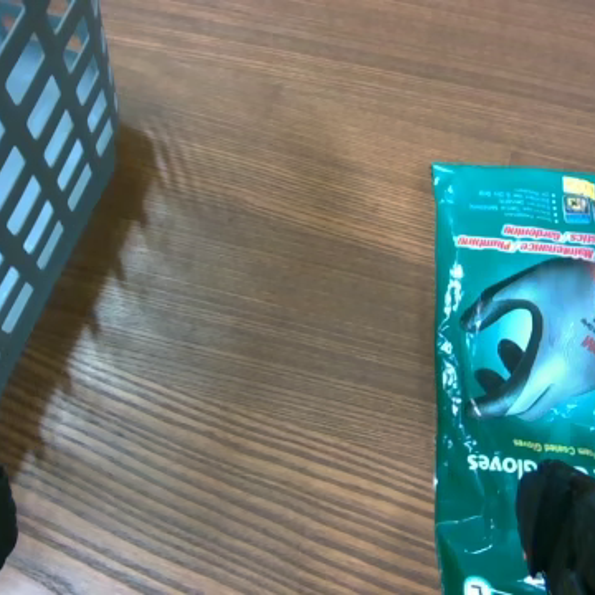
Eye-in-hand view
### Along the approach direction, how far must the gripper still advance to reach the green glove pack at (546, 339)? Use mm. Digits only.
192

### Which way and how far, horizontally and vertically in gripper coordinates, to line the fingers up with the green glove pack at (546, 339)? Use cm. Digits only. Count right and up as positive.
[15.5, -8.1]

